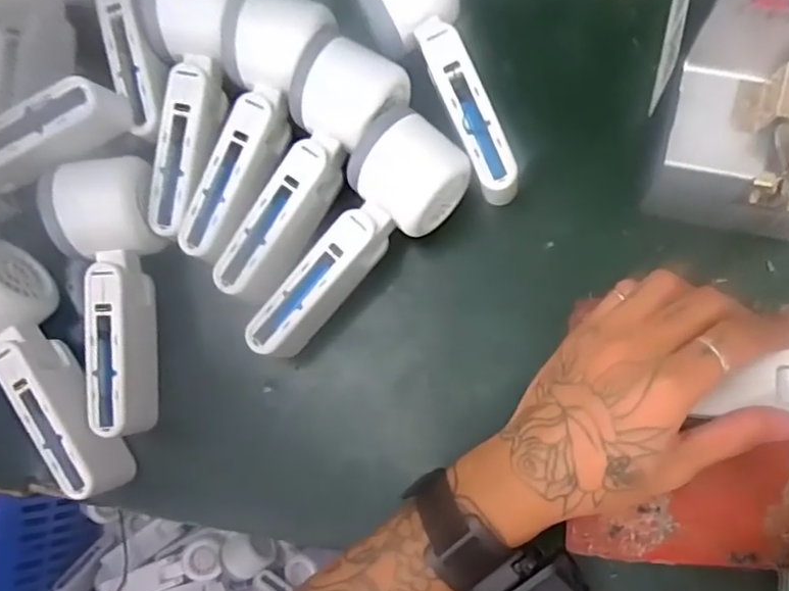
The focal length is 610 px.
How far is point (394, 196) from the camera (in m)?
0.342
